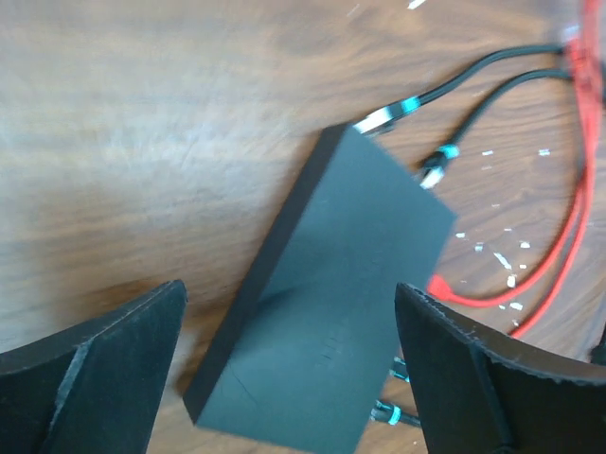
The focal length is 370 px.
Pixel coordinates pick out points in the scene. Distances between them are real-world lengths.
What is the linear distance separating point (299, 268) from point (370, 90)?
4.61 inches

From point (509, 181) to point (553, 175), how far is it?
69 millimetres

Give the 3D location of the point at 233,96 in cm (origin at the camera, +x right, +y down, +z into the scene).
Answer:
(-3.6, -6.4, 17.7)

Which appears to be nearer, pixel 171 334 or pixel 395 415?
pixel 171 334

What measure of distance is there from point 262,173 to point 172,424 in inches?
5.12

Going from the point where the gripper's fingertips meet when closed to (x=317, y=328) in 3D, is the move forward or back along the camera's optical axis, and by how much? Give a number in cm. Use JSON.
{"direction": "forward", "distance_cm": 3.6}

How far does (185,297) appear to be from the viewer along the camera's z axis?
0.152 m

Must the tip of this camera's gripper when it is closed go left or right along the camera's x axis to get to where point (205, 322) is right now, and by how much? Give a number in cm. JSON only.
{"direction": "left", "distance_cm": 4.2}

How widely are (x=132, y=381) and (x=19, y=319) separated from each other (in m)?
0.074

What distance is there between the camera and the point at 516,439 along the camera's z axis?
65 millimetres

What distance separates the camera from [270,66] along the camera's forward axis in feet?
0.607

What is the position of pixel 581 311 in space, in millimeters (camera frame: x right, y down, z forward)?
(290, 87, 388)

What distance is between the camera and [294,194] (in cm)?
19.0

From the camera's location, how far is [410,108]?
0.213m

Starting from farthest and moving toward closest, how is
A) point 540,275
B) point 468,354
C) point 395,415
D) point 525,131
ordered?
point 540,275 > point 525,131 > point 395,415 > point 468,354

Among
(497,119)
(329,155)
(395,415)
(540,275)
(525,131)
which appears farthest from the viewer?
(540,275)

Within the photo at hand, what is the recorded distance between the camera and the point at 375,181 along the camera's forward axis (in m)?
0.195

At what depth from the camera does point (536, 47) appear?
297mm

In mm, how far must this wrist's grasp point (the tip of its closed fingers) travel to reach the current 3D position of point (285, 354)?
45

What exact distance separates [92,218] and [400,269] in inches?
6.11

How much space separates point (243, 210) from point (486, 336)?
0.126 m

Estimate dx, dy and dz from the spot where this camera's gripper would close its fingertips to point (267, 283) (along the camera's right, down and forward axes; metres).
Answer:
(-0.011, 0.000, 0.020)

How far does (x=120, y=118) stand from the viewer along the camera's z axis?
0.153 meters

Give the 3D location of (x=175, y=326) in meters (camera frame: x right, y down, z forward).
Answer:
(-0.050, 0.036, 0.138)

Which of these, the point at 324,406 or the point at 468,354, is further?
the point at 324,406

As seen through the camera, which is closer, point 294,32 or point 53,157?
point 53,157

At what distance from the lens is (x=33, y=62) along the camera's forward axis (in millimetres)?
137
